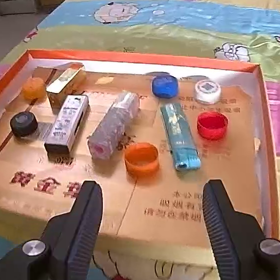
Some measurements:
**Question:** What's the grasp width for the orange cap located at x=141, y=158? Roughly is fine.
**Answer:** roughly 3 centimeters

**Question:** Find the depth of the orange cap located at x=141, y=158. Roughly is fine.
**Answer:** roughly 27 centimeters

